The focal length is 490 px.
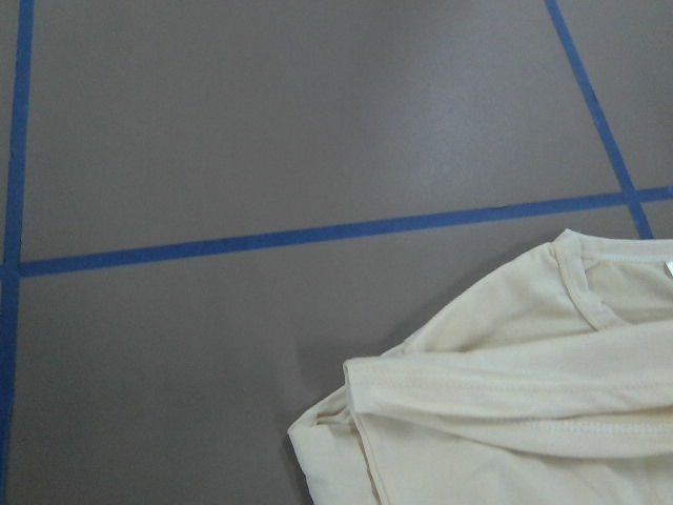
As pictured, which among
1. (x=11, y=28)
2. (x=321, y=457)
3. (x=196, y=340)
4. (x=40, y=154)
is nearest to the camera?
(x=321, y=457)

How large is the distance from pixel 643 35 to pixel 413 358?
0.325m

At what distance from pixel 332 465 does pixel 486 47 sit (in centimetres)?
31.2

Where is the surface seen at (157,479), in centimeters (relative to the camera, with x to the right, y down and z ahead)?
(-9.5, 11.8, 25.8)

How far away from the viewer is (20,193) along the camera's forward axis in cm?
30.5

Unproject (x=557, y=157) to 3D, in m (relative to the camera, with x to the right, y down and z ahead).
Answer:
(0.154, -0.068, 0.341)

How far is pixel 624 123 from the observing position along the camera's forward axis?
35.5 centimetres

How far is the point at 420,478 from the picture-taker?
10.01 inches

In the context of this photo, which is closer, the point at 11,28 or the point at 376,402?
the point at 376,402

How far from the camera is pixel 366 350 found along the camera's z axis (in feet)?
0.944

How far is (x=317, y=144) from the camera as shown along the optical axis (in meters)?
0.331

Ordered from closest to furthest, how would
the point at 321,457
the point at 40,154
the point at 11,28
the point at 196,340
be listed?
the point at 321,457
the point at 196,340
the point at 40,154
the point at 11,28

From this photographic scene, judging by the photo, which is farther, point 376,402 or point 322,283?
point 322,283

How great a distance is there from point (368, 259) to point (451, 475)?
5.11 inches

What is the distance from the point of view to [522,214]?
0.325m

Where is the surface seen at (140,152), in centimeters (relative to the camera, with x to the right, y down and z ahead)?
(-12.9, -6.8, 32.0)

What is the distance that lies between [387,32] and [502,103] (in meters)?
0.101

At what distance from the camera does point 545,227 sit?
0.324 metres

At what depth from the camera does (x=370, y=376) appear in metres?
0.268

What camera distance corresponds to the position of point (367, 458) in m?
0.255

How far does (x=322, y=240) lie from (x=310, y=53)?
14.6 cm

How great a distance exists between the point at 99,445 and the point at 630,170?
1.241 feet

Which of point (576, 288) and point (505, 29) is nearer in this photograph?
point (576, 288)
